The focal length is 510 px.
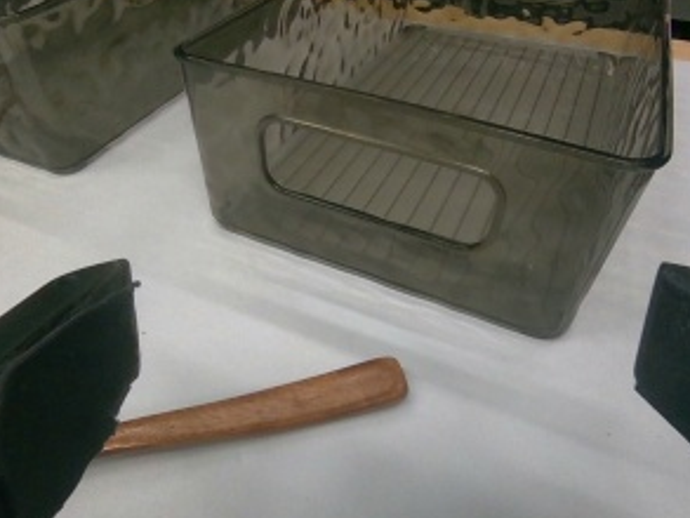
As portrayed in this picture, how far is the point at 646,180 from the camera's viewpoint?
13.4 centimetres

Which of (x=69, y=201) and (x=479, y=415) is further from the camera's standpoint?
(x=69, y=201)

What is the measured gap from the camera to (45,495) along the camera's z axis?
0.197ft

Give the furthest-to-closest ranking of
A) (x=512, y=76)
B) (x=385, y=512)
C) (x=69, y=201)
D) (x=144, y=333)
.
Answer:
1. (x=512, y=76)
2. (x=69, y=201)
3. (x=144, y=333)
4. (x=385, y=512)

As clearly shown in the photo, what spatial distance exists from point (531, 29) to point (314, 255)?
0.26m

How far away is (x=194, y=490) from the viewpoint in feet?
0.47

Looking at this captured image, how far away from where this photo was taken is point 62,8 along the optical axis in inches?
8.55

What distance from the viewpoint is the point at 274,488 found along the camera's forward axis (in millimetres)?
146

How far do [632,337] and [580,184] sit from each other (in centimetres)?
7.7

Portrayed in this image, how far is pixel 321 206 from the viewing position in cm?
18.6

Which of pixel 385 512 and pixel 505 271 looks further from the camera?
pixel 505 271

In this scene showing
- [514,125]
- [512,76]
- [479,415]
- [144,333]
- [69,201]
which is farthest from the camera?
[512,76]

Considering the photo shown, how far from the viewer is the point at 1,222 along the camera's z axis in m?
0.23

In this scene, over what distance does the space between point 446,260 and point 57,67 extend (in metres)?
0.19

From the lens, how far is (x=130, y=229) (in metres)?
0.22

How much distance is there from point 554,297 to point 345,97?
3.66 inches

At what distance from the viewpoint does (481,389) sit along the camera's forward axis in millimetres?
169

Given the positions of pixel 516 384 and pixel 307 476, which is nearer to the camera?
pixel 307 476

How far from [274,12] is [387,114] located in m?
0.11

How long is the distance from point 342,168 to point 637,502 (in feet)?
0.57

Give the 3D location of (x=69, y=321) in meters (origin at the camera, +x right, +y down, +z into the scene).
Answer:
(-0.035, 0.008, 0.064)

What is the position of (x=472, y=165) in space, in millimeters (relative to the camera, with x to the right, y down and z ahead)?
(37, -27, 149)

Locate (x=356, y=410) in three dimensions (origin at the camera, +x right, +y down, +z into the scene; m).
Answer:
(0.004, 0.048, 0.162)
